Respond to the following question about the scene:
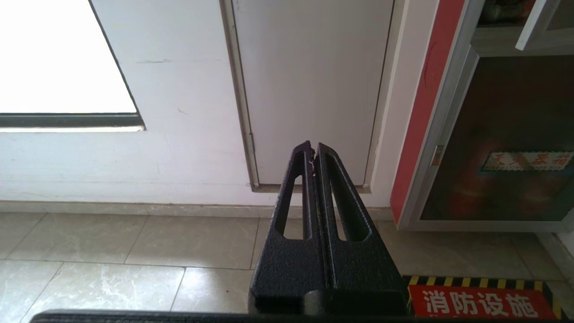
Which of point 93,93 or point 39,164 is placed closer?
point 93,93

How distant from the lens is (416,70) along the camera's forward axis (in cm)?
97.8

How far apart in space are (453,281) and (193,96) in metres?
1.294

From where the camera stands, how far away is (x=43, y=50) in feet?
3.657

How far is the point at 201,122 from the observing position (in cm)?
118.2

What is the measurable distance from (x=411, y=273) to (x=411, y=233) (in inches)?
8.34

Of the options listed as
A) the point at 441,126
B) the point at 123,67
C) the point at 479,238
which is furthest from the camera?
the point at 479,238

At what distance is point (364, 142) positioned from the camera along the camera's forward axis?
1230 millimetres

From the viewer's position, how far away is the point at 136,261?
137.5cm

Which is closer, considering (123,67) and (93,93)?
(123,67)

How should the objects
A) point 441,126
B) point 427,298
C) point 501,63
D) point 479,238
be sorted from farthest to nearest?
1. point 479,238
2. point 427,298
3. point 441,126
4. point 501,63

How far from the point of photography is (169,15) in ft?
3.035

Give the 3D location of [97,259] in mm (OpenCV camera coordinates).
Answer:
(-922, 464, 1393)

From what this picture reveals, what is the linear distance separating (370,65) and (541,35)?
1.628 feet

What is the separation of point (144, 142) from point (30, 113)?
556 mm

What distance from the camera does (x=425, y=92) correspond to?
0.946 metres

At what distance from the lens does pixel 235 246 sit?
55.39 inches

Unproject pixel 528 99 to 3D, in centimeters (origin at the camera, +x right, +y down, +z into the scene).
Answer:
(68.9, -18.3, 83.2)

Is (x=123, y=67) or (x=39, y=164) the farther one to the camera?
(x=39, y=164)

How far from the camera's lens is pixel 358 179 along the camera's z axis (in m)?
1.373

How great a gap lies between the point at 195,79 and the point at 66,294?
1113 mm

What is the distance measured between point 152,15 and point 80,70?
0.466 meters

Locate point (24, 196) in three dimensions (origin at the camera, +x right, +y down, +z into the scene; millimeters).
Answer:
(-1444, 179, 1581)
